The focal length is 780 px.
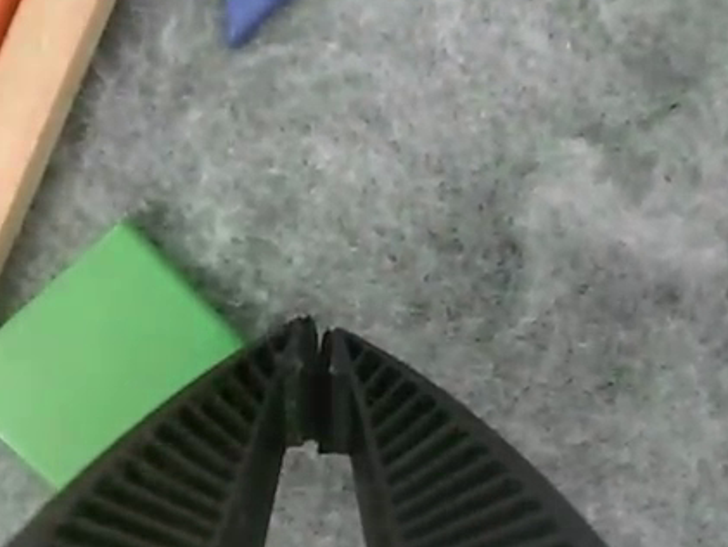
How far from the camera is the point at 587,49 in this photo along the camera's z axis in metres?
0.133

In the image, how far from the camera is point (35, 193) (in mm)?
124

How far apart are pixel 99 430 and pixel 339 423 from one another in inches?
1.39

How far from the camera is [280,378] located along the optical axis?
0.110 metres

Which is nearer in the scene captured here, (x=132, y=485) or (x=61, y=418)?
(x=132, y=485)

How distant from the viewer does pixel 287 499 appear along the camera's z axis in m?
0.135

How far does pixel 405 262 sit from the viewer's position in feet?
0.435

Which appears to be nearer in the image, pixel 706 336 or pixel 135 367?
pixel 135 367

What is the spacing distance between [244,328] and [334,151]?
33mm

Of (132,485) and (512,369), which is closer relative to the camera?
(132,485)

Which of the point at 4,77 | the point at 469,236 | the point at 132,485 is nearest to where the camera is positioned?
the point at 132,485

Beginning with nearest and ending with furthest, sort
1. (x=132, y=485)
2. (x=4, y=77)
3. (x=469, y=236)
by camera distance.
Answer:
1. (x=132, y=485)
2. (x=4, y=77)
3. (x=469, y=236)

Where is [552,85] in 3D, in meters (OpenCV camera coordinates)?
(0.032, -0.032, 0.133)

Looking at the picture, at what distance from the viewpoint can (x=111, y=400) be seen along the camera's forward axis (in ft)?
0.383

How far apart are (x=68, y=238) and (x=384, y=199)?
0.052m

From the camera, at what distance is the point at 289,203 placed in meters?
0.129

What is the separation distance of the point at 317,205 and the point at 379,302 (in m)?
0.019

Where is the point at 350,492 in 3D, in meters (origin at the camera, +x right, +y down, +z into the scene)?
(-0.002, 0.037, 0.136)

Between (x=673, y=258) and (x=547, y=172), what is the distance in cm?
2.8

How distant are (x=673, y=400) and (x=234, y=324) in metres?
0.078

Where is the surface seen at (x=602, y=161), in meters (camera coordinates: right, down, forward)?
(0.041, -0.019, 0.134)

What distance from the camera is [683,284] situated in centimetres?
13.9

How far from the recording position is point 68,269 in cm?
11.5
